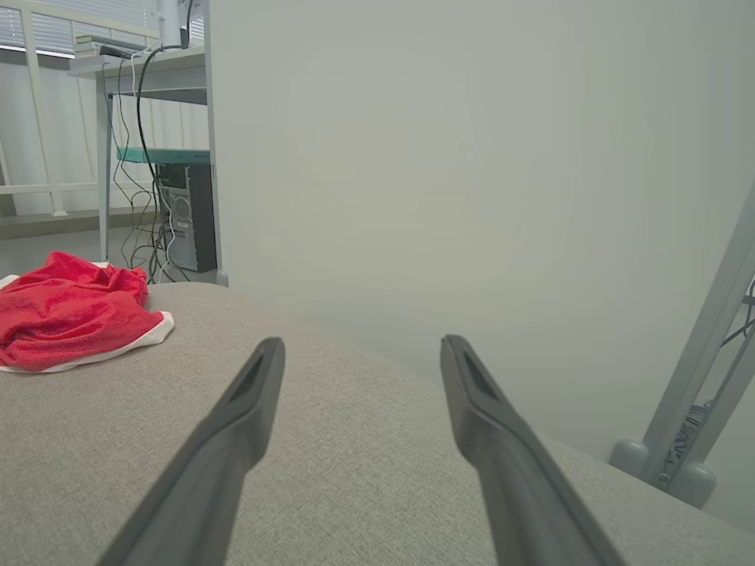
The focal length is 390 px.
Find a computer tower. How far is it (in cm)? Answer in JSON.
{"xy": [185, 179], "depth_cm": 145.5}
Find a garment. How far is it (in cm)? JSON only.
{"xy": [62, 317], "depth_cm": 31.7}
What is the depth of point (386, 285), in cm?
67.2
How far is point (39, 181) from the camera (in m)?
1.952
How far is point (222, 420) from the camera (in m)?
0.077
